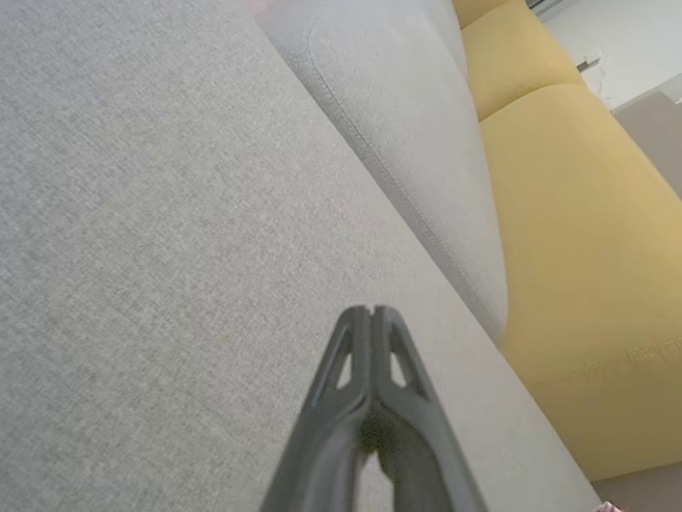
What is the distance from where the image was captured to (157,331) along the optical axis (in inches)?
7.49

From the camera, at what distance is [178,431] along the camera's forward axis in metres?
0.180

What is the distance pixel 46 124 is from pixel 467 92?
1.375 metres

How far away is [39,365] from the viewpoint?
155mm

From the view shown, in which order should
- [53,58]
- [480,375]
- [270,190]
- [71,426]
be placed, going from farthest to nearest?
[480,375]
[270,190]
[53,58]
[71,426]

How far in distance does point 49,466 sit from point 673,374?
2.611 ft

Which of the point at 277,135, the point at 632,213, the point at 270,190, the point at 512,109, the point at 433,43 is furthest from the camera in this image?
the point at 512,109

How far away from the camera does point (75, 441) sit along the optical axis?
6.05 inches

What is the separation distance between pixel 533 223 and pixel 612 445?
462 mm

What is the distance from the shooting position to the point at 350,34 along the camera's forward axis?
27.71 inches

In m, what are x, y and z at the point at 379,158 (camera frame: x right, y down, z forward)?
(0.048, -0.120, 0.632)

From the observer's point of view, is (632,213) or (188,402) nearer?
(188,402)

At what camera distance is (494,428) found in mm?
400

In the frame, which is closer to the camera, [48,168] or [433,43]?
[48,168]

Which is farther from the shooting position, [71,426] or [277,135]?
[277,135]

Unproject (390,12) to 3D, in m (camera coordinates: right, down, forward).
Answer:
(0.093, -0.451, 0.954)

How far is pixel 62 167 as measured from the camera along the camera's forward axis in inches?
7.47

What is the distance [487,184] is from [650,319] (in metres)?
0.439

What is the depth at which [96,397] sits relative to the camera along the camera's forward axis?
6.44 inches

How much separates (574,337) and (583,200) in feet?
1.175

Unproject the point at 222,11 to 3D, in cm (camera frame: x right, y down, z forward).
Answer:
(-8.3, -17.2, 36.8)

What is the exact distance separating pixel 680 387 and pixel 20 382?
827 millimetres

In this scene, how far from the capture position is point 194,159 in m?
0.251
